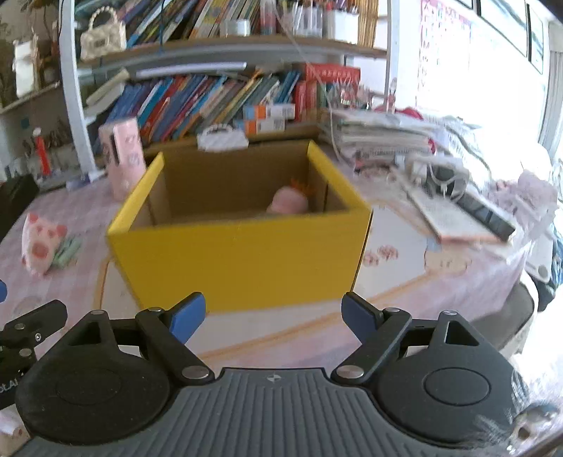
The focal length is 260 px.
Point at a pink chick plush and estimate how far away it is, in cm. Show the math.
Pixel: (288, 200)
Edge pixels: (272, 200), (307, 200)
Size in the image = 307 - 272 = 35 px
Physical size: about 5.0 cm
Depth = focal length * physical size / size in the image = 260 * 5.0 / 35 = 37.1 cm
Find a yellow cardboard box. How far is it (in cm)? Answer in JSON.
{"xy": [194, 226], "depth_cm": 20.1}
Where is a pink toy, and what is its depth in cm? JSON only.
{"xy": [48, 237], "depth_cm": 30.9}
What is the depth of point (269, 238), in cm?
21.7
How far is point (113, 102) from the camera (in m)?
0.582
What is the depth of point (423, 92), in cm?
106.9
